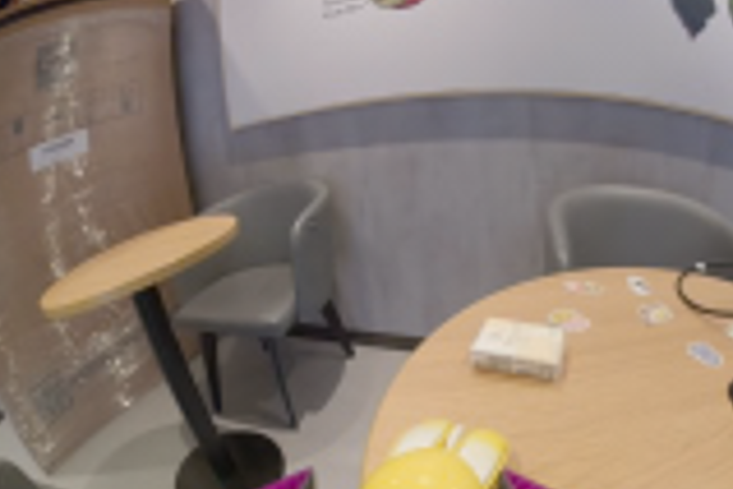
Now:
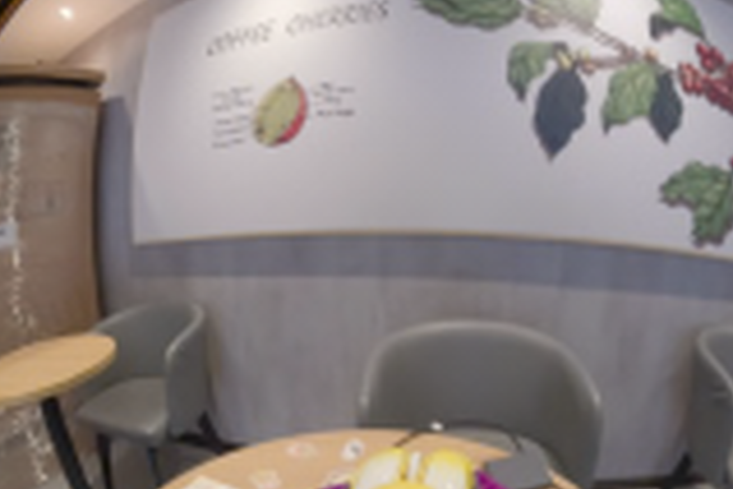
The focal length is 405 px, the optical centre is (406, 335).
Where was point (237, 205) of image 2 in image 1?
[359, 71]
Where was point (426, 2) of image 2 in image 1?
out of view
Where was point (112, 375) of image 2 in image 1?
[222, 265]
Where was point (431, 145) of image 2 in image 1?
[576, 10]
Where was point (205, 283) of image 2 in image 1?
[323, 158]
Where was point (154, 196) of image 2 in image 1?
[253, 76]
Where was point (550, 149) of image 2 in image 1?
[691, 29]
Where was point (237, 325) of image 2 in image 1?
[364, 199]
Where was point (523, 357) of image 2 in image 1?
[691, 227]
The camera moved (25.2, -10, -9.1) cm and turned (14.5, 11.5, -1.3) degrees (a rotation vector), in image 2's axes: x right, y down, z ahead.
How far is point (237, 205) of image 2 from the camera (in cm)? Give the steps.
Match in image 1: (359, 71)
Lens distortion: too large to triangulate
Estimated depth: about 140.2 cm
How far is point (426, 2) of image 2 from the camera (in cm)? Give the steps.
Match in image 1: out of view, so can't triangulate
Estimated depth: about 102.7 cm
